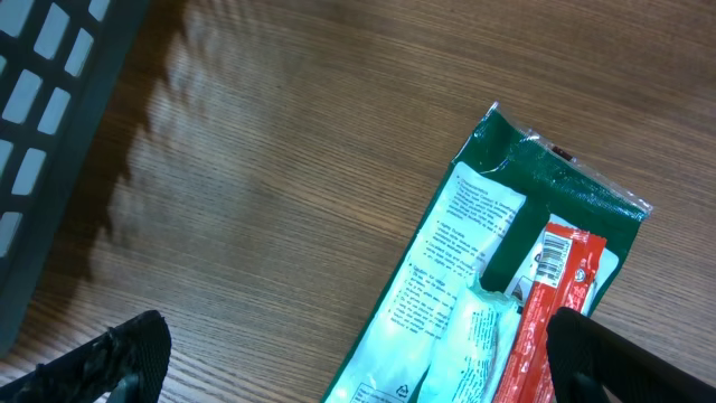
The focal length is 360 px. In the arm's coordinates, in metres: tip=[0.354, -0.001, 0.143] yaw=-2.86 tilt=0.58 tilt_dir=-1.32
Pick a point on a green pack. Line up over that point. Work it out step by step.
Green pack: at (516, 185)
Going straight down, the gripper lands at: (352, 278)
Offset right in the image ~ 0.113 m
Offset up in the image ~ 0.065 m
Image right, in the arm's axes = (cos(yaw), sin(yaw)) = (cos(-2.86), sin(-2.86)) = (-0.961, -0.278)
Image up, in the arm's axes = (-sin(yaw), cos(yaw)) = (0.278, -0.961)
Move = offset right * image right + offset up * image up = 0.113 * (-0.961, -0.278) + 0.065 * (0.278, -0.961) = (-0.091, -0.094) m
New position = tip + move = (0.354, -0.001) + (-0.091, -0.094) = (0.263, -0.095) m
Distance to move = sqrt((-0.091)**2 + (-0.094)**2) = 0.131 m
Lined up to begin with (within 0.02 m)? 0.131 >= 0.02, so no
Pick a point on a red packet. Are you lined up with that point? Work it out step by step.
Red packet: at (573, 247)
Going straight down, the gripper lands at: (352, 278)
Offset right in the image ~ 0.146 m
Offset up in the image ~ 0.022 m
Image right, in the arm's axes = (cos(yaw), sin(yaw)) = (cos(-2.86), sin(-2.86)) = (-0.961, -0.278)
Image up, in the arm's axes = (-sin(yaw), cos(yaw)) = (0.278, -0.961)
Move = offset right * image right + offset up * image up = 0.146 * (-0.961, -0.278) + 0.022 * (0.278, -0.961) = (-0.134, -0.062) m
New position = tip + move = (0.354, -0.001) + (-0.134, -0.062) = (0.220, -0.063) m
Distance to move = sqrt((-0.134)**2 + (-0.062)**2) = 0.148 m
Lined up (within 0.02 m)? 0.148 >= 0.02, so no
